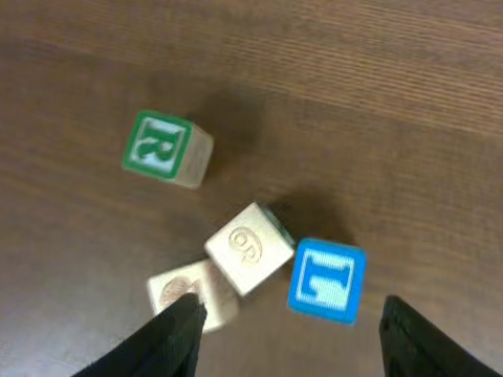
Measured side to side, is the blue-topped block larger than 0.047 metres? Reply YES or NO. NO.
